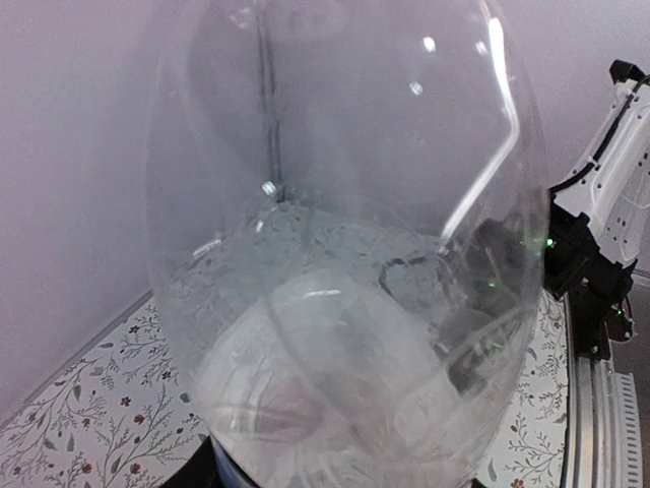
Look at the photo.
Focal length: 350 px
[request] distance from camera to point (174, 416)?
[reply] 390mm
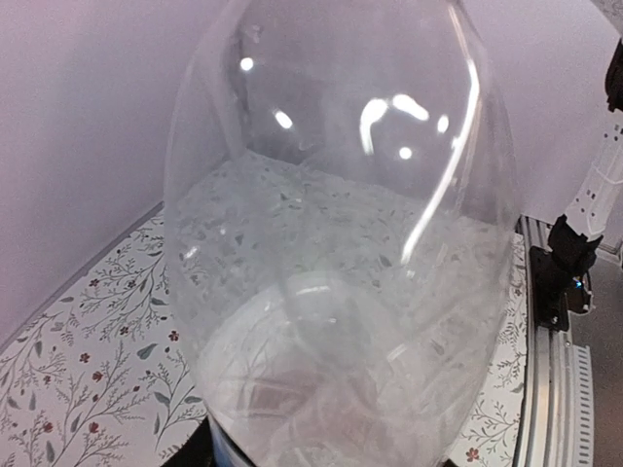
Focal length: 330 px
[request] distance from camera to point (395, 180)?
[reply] 496mm
